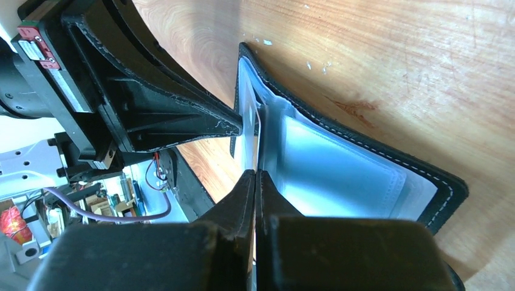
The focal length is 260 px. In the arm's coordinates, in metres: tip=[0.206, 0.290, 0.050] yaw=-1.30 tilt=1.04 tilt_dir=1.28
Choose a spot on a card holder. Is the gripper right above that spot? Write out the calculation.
Card holder: at (342, 175)
Where the gripper would land: (273, 165)
Gap right in the picture ≈ 0.042 m
Gap up in the picture ≈ 0.008 m (as if seen from straight overhead; perspective puts the point's pixel below the landing spot)
Picture right, in the arm's axes = (cos(yaw), sin(yaw)) = (cos(-1.30), sin(-1.30)) = (0.267, -0.964)
Picture up, in the arm's axes = (-sin(yaw), cos(yaw)) = (0.964, 0.267)
Move = gap right · picture right + gap up · picture up = 0.042 · (0.267, -0.964) + 0.008 · (0.964, 0.267) = (0.019, -0.038) m
Target = tip + move = (0.206, 0.290) + (0.019, -0.038) = (0.225, 0.252) m
Length of the move = √(0.019² + (-0.038)²) = 0.042 m
Lined up (within 0.02 m)? 0.042 ≥ 0.02, so no
